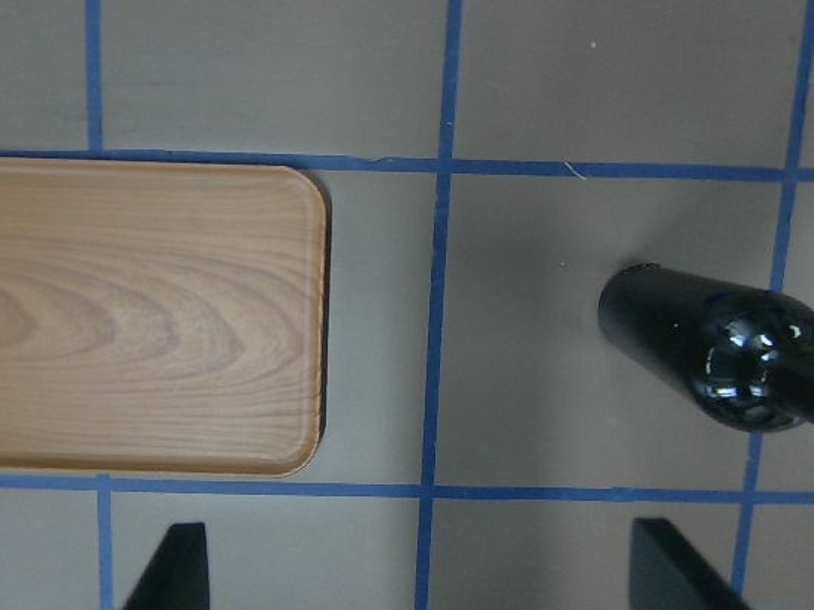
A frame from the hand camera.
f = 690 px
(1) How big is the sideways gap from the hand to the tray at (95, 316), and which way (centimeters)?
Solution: 20.6 centimeters to the left.
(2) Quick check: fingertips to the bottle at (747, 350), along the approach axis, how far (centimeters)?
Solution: 17.8 centimeters.
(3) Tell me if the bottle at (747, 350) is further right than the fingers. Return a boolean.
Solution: True
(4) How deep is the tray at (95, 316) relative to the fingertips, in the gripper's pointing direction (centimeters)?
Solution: 33.9 centimeters.
